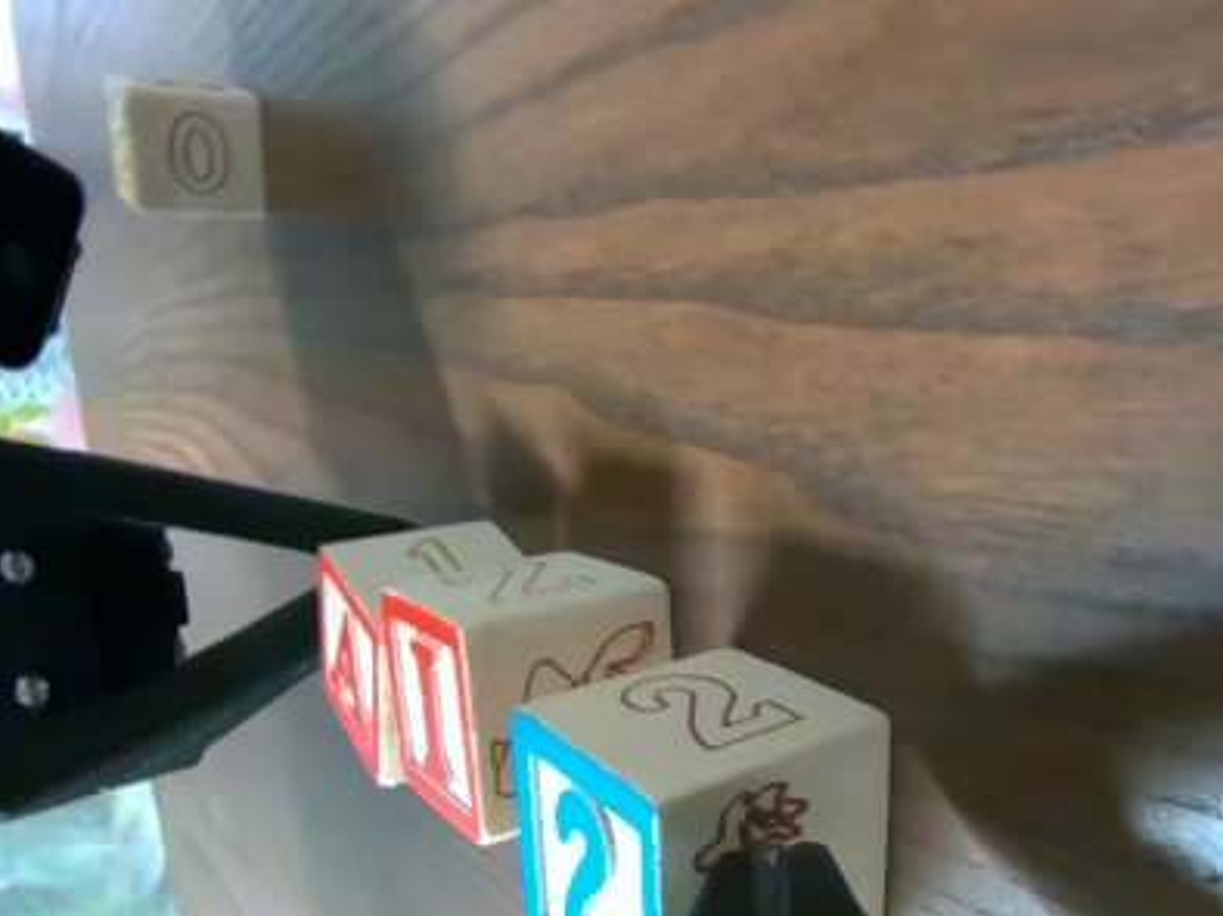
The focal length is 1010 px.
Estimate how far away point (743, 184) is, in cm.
11.2
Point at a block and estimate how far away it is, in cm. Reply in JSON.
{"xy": [703, 759], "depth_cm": 9.5}
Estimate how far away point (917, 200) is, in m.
0.093
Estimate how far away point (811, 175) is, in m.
0.103
